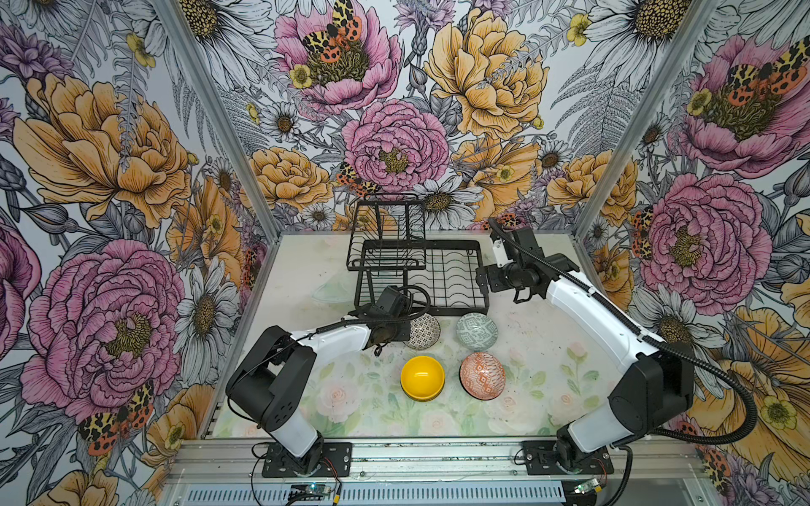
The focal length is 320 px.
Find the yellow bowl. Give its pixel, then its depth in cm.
(424, 380), 83.2 cm
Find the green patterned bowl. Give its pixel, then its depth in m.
(477, 332), 0.958 m
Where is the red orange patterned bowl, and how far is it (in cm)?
(482, 375), 86.4 cm
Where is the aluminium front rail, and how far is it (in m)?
(373, 465), 0.748 m
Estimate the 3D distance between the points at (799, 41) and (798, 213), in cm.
30.0
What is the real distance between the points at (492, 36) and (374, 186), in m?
0.555
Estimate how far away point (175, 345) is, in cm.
76.0
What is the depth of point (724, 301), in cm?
69.8
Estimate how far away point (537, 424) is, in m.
0.812
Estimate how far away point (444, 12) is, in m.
0.755
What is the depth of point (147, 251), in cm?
67.6
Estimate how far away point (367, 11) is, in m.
0.750
